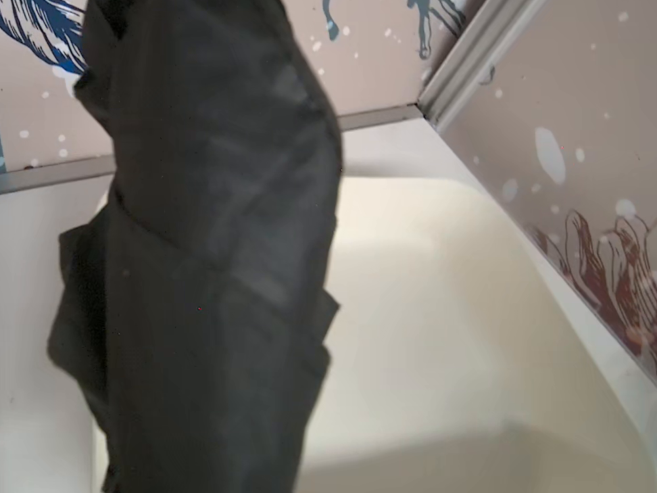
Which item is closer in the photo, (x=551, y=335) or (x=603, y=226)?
(x=551, y=335)

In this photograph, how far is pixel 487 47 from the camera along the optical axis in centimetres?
63.9

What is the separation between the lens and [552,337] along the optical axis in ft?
1.434

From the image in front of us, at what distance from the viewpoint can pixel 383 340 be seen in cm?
43.4

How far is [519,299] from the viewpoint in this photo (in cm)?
46.1

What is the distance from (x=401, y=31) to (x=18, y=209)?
0.490 metres

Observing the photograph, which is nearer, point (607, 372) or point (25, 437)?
point (25, 437)

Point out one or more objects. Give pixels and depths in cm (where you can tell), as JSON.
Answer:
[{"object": "empty box", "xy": [471, 331], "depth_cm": 48.5}, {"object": "black folded umbrella", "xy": [211, 226]}]

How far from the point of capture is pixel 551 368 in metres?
0.440

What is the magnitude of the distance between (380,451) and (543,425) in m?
0.151

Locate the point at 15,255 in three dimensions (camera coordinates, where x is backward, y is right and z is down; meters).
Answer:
(-0.318, -0.250, 0.009)

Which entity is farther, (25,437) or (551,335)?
(551,335)

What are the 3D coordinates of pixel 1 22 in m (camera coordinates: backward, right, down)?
(-0.292, -0.253, -0.164)

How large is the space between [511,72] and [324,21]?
0.857 feet

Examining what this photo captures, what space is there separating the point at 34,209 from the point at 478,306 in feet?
1.394

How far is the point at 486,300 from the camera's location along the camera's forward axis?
495 mm

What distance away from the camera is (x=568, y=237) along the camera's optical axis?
2.121ft

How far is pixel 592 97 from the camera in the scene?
1.920 ft
